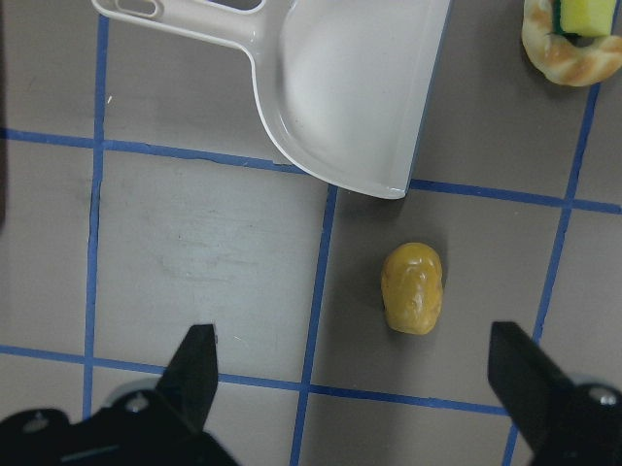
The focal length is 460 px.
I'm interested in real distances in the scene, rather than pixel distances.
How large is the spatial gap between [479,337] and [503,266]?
0.080 m

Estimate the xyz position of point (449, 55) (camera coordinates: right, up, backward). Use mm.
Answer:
(124, 167, -432)

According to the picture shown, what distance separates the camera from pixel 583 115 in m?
0.444

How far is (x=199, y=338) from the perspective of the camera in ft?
0.431

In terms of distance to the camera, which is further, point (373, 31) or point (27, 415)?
point (373, 31)

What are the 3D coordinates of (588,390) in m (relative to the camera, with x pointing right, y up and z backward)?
(0.060, -0.035, -0.100)

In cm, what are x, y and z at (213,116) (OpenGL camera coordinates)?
(-10.2, 11.1, -43.9)

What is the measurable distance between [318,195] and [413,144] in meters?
0.105

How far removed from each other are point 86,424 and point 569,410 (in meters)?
0.101

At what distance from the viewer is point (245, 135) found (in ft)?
1.452

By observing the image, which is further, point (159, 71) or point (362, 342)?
point (362, 342)

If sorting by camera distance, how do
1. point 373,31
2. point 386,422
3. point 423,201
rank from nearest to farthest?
point 373,31
point 423,201
point 386,422

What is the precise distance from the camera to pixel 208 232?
1.506ft

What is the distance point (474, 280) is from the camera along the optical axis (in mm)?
472

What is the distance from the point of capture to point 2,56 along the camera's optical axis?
42.7 cm

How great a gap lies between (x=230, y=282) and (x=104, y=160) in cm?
17.2

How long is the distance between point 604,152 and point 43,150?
21.74 inches

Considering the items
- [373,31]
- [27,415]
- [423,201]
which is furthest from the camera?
[423,201]

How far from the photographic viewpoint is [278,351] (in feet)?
1.585

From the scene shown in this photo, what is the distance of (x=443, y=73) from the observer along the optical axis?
43.5 cm

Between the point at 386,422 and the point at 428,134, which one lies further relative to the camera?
the point at 386,422

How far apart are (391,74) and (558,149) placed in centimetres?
18.3

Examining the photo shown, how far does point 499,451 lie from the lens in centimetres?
50.7
